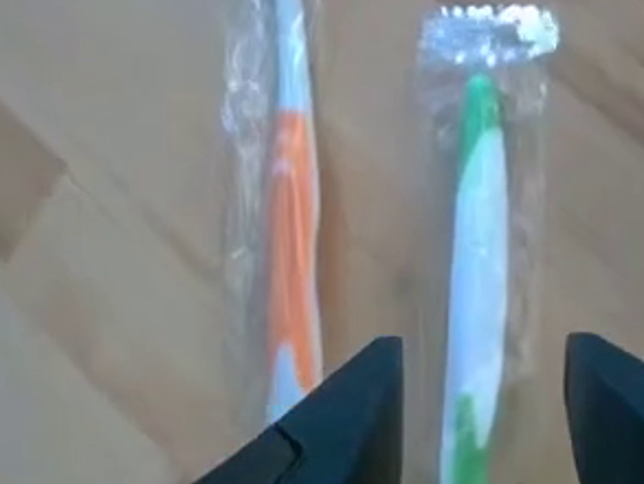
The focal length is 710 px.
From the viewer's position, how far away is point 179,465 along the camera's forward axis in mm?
180

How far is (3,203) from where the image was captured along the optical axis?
7.58 inches

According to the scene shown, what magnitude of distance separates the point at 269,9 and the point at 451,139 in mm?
49

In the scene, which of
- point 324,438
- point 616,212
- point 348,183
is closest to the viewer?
point 324,438

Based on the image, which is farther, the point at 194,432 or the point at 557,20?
the point at 194,432

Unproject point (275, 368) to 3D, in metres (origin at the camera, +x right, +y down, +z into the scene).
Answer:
(-0.009, 0.028, 0.161)

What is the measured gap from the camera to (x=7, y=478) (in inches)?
7.95

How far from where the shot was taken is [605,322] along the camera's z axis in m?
0.135

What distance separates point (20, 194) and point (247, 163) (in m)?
0.064

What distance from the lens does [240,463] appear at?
6.7 centimetres

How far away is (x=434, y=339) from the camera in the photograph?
0.150 m

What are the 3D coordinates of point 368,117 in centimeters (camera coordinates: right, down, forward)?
(1.0, -2.6, 15.1)

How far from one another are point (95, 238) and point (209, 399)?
48 millimetres

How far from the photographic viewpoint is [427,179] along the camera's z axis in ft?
0.482

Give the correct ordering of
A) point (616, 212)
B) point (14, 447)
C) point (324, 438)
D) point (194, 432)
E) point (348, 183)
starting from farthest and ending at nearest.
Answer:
point (14, 447)
point (194, 432)
point (348, 183)
point (616, 212)
point (324, 438)

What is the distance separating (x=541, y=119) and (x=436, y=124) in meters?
0.022

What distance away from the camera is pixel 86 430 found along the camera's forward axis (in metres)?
0.190

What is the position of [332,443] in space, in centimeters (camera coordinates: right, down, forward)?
(0.1, 2.0, 7.0)

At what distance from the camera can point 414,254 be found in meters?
0.150

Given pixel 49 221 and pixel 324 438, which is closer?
pixel 324 438

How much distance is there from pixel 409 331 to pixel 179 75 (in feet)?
0.256

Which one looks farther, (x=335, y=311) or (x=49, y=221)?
(x=49, y=221)

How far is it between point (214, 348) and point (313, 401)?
0.095 meters
